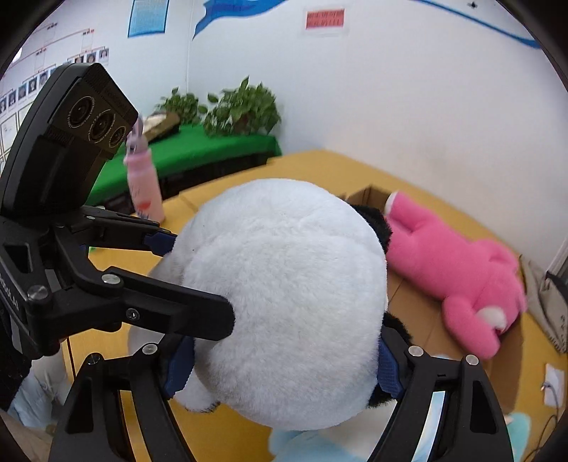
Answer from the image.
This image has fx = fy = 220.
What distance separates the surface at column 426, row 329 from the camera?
Approx. 11 inches.

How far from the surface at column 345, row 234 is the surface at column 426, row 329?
Approx. 12 inches.

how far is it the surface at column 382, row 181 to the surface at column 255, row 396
Approx. 34 inches.

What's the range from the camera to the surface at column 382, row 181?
Approx. 30 inches.

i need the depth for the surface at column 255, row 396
Approx. 3 inches.

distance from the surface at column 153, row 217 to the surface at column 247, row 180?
Approx. 13 inches.

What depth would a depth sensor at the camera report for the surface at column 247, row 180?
Approx. 26 inches.

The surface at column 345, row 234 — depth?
Approx. 4 inches.

